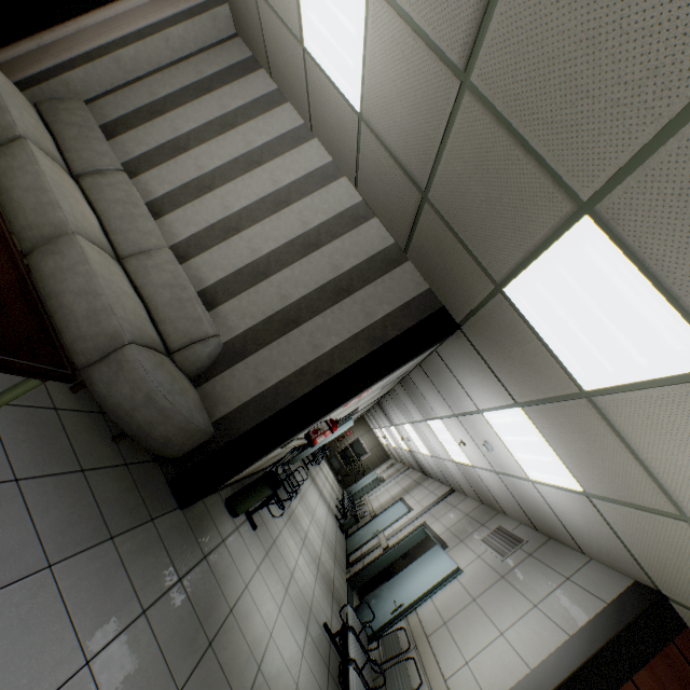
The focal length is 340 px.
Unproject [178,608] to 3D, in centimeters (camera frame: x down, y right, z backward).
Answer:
(188, -119, -246)

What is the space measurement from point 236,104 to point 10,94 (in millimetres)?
2277

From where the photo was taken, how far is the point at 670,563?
9.04ft

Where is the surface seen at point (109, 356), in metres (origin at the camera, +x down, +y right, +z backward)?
(0.09, -1.88, -2.76)

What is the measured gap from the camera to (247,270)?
12.7 ft

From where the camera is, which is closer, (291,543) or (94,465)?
(94,465)

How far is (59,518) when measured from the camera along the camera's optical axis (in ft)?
6.58

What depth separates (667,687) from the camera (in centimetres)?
293

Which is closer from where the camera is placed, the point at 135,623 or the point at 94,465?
the point at 135,623

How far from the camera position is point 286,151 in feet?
14.0

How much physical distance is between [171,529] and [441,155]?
3.68m

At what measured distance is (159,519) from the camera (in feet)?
9.33

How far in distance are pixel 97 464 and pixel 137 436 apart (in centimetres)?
35

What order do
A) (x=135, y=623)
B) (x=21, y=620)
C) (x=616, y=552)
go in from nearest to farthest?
(x=21, y=620) < (x=135, y=623) < (x=616, y=552)

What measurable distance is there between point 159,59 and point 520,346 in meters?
5.63

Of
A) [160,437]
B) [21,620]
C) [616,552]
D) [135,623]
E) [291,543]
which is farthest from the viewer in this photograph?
[291,543]

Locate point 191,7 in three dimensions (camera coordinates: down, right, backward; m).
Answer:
(-4.13, -1.88, -4.21)

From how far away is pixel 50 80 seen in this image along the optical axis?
4074 mm

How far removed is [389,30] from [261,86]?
294cm

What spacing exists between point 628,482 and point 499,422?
151 centimetres

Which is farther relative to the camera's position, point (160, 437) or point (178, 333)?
point (178, 333)

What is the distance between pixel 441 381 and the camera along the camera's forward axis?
5.14 m

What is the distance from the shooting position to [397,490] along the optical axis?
41.0 feet
